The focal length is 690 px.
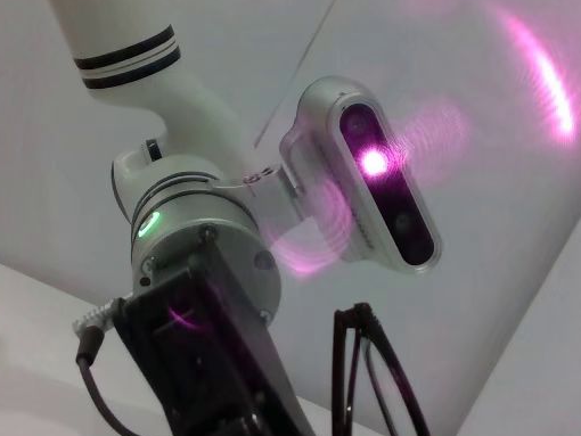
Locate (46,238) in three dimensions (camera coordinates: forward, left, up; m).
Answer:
(0.674, 0.238, -0.020)

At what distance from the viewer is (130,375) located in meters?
0.611

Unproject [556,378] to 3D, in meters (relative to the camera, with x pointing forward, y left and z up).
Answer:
(0.681, -0.259, -0.157)

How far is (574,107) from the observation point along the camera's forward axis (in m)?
0.703

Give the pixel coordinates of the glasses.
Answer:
(342, 397)

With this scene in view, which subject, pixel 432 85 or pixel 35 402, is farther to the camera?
pixel 432 85

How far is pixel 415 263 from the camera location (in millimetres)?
285

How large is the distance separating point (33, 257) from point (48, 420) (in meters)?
0.242

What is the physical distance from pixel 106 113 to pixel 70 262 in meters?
0.153

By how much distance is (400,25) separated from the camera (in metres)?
0.664

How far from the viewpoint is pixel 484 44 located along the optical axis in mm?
682

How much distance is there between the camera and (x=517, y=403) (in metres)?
0.715

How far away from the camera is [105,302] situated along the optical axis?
0.702 meters

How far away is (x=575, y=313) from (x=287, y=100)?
0.354 meters

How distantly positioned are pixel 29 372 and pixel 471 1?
0.512 meters

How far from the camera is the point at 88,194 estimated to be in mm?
672

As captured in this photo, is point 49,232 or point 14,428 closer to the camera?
point 14,428
